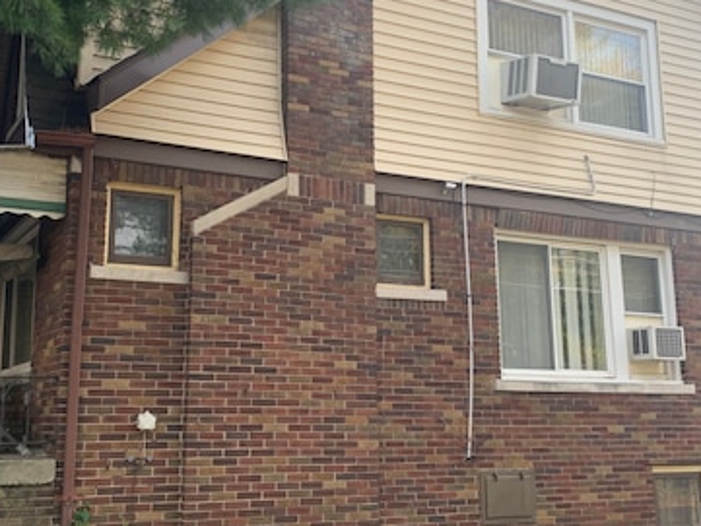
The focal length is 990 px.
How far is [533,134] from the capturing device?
10137mm

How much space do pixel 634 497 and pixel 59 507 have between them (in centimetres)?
571

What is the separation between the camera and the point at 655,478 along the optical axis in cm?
1033

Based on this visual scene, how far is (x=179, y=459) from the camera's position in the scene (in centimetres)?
764

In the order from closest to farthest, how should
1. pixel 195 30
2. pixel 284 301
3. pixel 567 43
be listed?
pixel 195 30 < pixel 284 301 < pixel 567 43

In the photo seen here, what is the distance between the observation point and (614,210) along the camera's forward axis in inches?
415

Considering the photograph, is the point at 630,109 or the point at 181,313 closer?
the point at 181,313

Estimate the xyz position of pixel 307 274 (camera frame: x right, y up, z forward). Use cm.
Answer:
(-36, -10, 835)

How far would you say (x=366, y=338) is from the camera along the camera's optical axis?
8532 millimetres

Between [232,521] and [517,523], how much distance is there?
290cm

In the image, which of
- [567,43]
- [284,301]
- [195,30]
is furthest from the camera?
[567,43]

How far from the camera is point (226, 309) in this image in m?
7.93

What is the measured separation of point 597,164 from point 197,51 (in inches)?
182

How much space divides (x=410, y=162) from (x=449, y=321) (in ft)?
4.96

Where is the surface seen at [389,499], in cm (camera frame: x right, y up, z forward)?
(33, -201, 859)

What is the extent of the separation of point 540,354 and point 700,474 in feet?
7.47

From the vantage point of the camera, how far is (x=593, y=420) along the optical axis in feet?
32.6

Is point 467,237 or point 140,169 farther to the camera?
point 467,237

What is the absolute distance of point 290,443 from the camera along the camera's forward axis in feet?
26.4

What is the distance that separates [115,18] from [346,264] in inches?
117

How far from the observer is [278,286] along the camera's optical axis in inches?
323

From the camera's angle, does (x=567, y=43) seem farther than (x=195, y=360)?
Yes

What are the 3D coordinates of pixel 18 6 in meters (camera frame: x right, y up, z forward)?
(-1.84, 1.42, 5.39)
